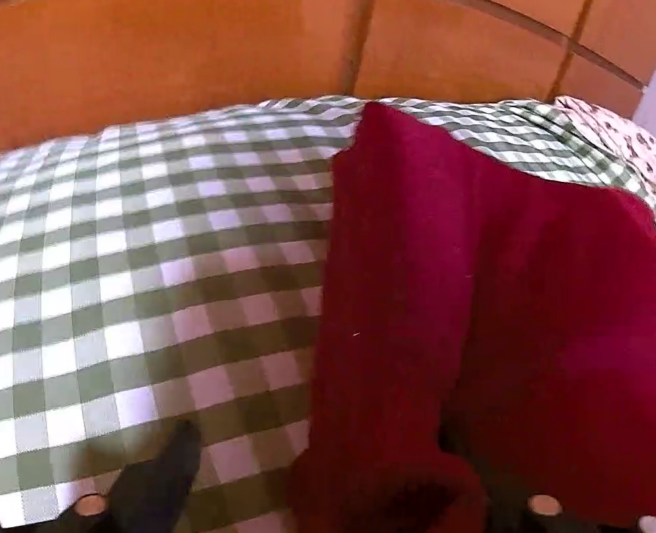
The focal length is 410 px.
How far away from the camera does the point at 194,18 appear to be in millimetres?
304

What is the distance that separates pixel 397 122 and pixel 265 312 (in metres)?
0.10

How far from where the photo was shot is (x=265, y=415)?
0.13 metres

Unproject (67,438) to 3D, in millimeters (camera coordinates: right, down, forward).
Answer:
(-90, 56, 110)

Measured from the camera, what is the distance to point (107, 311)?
0.15 m

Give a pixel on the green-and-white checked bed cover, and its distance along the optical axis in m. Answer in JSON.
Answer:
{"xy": [48, 279], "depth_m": 0.153}

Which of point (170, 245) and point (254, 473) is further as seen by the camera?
point (170, 245)

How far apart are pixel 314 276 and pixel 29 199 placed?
6.73 inches

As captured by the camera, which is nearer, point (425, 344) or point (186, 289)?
point (425, 344)

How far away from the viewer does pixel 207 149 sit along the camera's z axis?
244 millimetres

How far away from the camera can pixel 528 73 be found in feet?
1.71

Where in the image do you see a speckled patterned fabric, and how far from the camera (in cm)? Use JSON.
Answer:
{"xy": [637, 147], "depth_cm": 51.8}

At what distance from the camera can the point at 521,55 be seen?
49.0cm

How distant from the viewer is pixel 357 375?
10.4cm

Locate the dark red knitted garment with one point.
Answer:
(511,305)

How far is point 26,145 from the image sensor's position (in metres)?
0.29

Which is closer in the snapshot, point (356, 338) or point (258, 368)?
point (356, 338)

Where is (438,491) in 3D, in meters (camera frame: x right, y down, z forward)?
(0.025, 0.047, 0.076)

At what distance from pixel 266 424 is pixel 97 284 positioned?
0.316ft

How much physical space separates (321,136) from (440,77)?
281 millimetres
